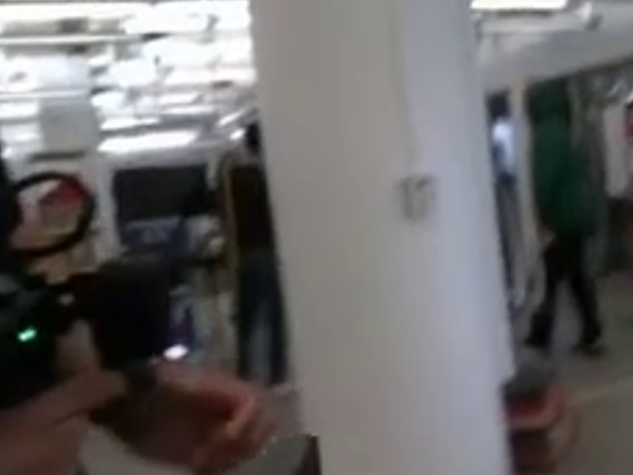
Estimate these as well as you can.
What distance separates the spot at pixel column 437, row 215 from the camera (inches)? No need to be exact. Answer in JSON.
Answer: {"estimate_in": 105}
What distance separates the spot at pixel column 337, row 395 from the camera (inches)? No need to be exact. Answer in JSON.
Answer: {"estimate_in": 108}
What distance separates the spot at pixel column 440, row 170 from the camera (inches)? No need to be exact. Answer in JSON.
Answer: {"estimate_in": 105}
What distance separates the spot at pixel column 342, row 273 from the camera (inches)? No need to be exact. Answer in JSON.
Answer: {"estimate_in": 106}
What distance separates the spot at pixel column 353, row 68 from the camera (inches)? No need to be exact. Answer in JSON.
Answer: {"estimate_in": 103}
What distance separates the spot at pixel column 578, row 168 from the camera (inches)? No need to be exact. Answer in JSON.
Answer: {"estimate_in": 196}
